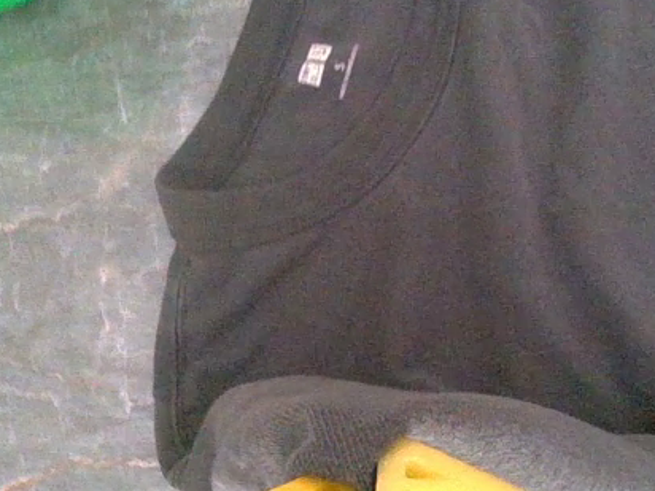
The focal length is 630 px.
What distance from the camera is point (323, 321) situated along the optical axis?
28.4 centimetres

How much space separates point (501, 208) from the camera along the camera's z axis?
0.935 feet

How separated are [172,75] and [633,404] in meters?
0.261

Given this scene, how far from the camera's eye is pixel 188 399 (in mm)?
283

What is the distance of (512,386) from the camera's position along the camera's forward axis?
0.277m

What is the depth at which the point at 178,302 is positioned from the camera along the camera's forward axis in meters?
0.287

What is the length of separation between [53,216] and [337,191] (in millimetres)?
131

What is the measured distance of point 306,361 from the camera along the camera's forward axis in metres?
0.283

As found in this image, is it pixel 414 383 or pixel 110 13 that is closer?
pixel 414 383

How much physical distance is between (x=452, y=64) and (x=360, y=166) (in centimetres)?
6.6

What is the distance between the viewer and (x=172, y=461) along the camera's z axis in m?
0.279

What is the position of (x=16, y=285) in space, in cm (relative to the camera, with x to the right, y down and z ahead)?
(-14.1, 1.8, 29.1)

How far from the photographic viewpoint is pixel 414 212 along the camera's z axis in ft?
0.941

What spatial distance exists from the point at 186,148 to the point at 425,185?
0.366 feet

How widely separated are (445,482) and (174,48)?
268 mm

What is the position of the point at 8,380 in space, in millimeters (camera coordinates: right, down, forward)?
(-142, 61, 287)

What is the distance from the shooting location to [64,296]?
0.950ft

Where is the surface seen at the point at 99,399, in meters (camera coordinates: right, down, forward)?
(-0.102, 0.069, 0.285)

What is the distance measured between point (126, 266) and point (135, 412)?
0.066 m

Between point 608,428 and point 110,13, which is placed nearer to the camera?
point 608,428
